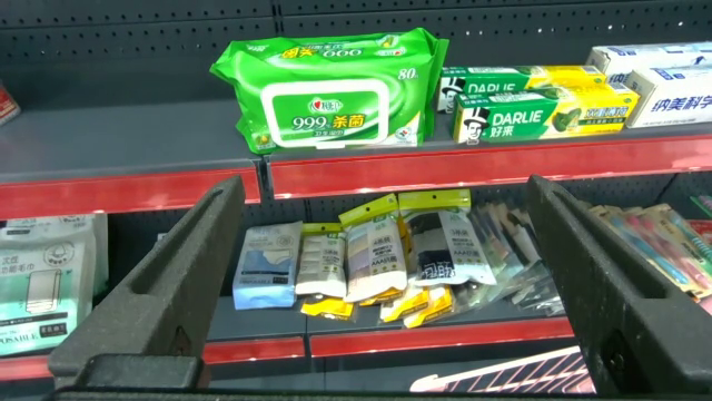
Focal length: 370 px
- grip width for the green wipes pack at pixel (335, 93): 4.1 inches
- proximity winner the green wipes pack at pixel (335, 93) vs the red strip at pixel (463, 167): the green wipes pack
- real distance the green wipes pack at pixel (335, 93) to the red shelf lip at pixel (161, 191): 8.3 inches
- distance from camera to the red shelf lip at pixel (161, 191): 15.1 inches
